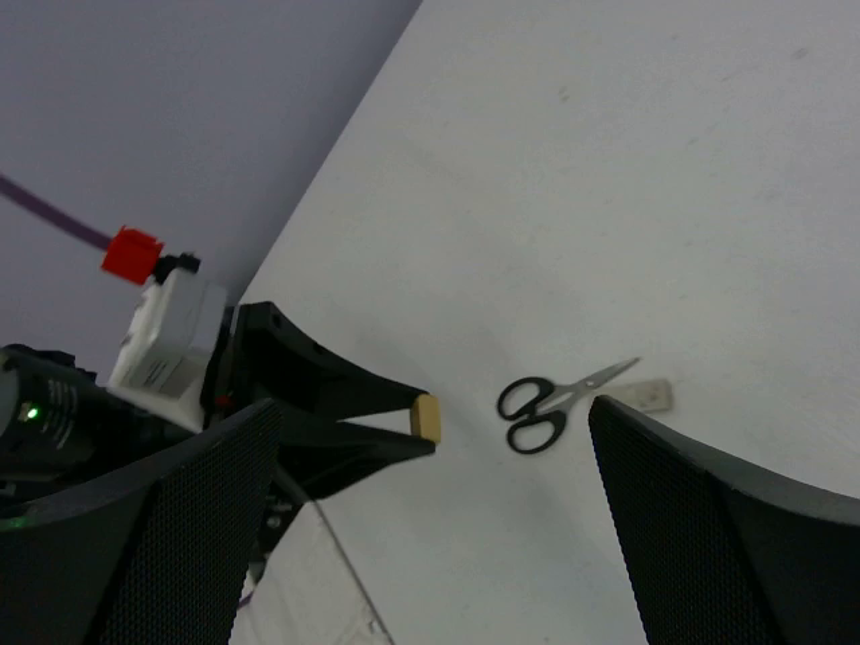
**What's the along-axis gap between the gripper tips and the scissors at (532,413)? Give it in centimeters.**
About 13.1 cm.

**Looking at the image, is the scissors at (532,413) situated on the gripper's left or right?**
Right.

